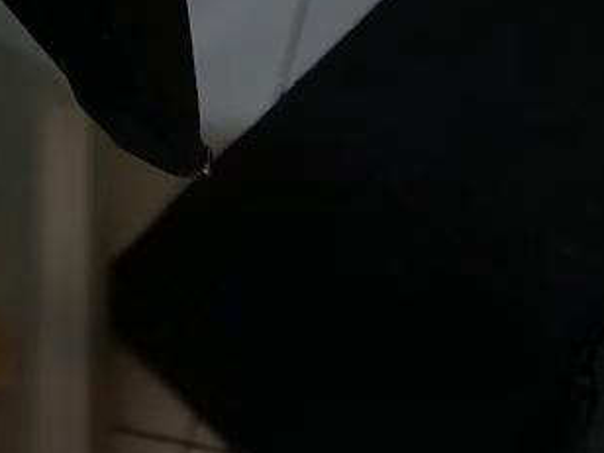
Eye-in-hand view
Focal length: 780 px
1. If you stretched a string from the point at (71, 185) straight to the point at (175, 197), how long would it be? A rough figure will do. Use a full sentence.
In the real scene, the point at (71, 185) and the point at (175, 197) are separated by 10 centimetres, point to point.
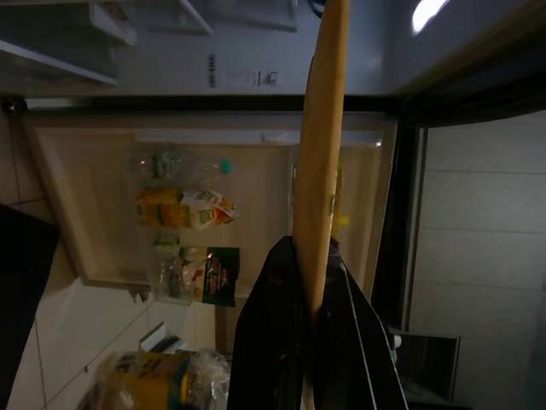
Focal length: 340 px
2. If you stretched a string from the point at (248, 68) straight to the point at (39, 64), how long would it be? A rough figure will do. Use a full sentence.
In the real scene, the point at (248, 68) and the point at (39, 64) are separated by 37 centimetres, point to point.
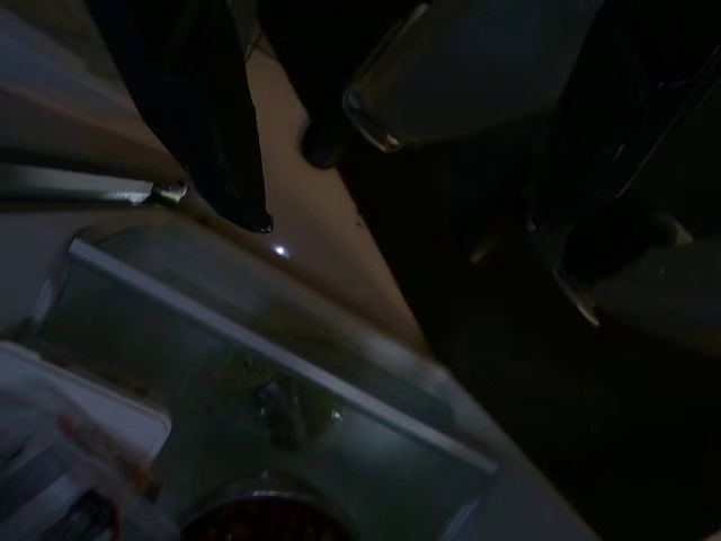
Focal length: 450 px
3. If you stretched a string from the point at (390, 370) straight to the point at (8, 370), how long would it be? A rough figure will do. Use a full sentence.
In the real scene, the point at (390, 370) and the point at (8, 370) are separated by 44 centimetres, point to point.
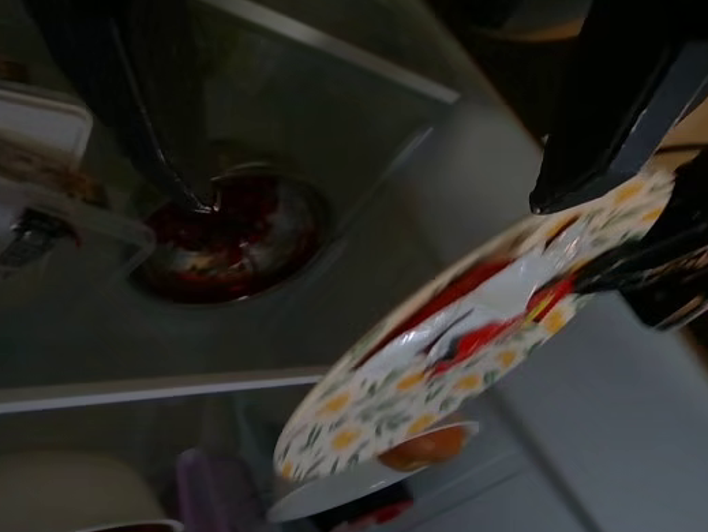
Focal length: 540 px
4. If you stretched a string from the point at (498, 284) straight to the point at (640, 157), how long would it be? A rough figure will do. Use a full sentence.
In the real scene, the point at (498, 284) and the point at (640, 157) are separated by 12 centimetres, point to point.
